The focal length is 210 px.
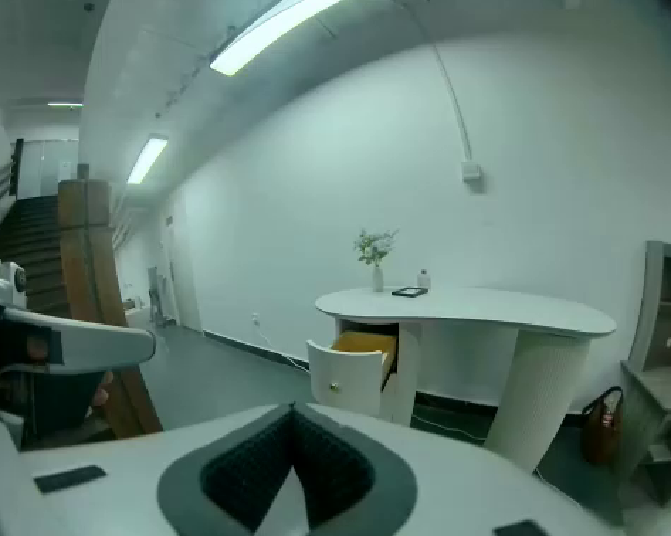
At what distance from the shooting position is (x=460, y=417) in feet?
3.403

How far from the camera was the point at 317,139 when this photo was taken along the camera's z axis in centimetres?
139.8

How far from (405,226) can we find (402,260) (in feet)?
0.617

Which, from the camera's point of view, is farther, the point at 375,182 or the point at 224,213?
the point at 224,213

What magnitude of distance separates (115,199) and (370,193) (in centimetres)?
387.0

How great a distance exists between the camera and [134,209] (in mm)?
2889

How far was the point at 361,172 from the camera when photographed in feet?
4.221

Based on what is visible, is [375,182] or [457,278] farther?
[375,182]

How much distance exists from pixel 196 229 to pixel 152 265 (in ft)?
7.472

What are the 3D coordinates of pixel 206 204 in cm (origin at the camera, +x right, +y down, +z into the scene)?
(-141.5, -75.9, 212.5)

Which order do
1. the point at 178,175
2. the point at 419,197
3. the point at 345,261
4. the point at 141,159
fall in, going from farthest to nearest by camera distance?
the point at 178,175 → the point at 141,159 → the point at 345,261 → the point at 419,197

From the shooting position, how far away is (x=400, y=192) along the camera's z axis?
1.192m

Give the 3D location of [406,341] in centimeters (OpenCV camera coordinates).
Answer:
(28.2, 27.5, 79.9)

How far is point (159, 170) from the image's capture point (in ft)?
7.918

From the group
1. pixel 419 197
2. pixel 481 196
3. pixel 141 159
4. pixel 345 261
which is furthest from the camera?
pixel 141 159

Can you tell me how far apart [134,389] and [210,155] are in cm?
239.9

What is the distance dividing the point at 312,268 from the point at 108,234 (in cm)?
119.8

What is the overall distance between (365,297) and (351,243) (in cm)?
46.5

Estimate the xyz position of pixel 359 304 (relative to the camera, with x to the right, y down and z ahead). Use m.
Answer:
(0.101, 0.146, 0.875)

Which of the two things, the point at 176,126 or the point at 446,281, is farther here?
the point at 176,126

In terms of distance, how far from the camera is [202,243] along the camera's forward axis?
2.251 metres

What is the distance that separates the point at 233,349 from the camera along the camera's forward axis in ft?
6.869

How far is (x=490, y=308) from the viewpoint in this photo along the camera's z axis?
686 millimetres
